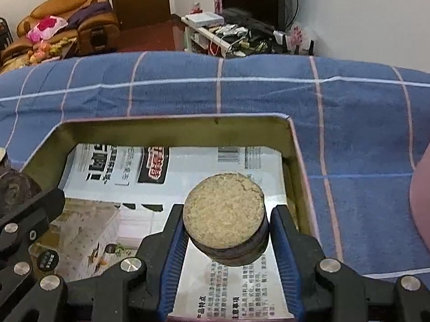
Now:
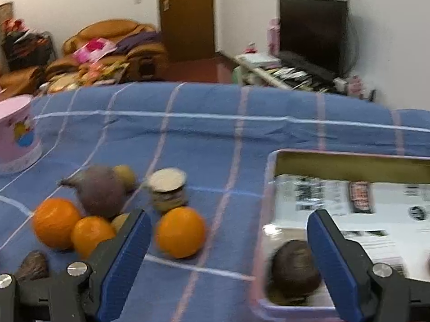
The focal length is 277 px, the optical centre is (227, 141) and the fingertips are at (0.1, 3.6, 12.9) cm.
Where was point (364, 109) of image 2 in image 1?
[187, 64]
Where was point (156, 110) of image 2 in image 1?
[16, 93]
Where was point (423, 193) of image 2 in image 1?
[244, 158]
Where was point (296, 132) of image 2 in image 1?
[107, 98]
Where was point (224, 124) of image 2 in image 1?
[55, 99]
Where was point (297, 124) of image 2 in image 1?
[110, 90]
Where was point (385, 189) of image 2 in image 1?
[190, 154]
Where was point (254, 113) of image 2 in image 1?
[77, 84]
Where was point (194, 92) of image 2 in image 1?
[41, 72]
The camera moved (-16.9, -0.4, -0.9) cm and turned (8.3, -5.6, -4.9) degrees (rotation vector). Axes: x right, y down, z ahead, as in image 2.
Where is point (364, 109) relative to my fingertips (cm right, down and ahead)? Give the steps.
In image 1: (187, 64)
Lens distortion: too large to triangulate
Depth ≈ 28.8 cm
Right of the camera ≈ 15.7 cm
Down from the camera ≈ -3.7 cm
From the fingertips = (right, down, depth) - fingertips = (15.7, -3.7, 28.8) - (0.1, 3.6, 12.9) = (15.6, -7.3, 15.9) cm
Between the fingers? no
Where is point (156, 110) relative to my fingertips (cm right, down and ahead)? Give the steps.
In image 1: (16, 93)
Lens distortion: too large to triangulate
Depth ≈ 33.8 cm
Right of the camera ≈ -8.9 cm
Down from the camera ≈ -3.9 cm
From the fingertips = (right, down, depth) - fingertips = (-8.9, -3.9, 33.8) - (0.1, 3.6, 12.9) = (-9.0, -7.5, 20.9) cm
Between the fingers? no
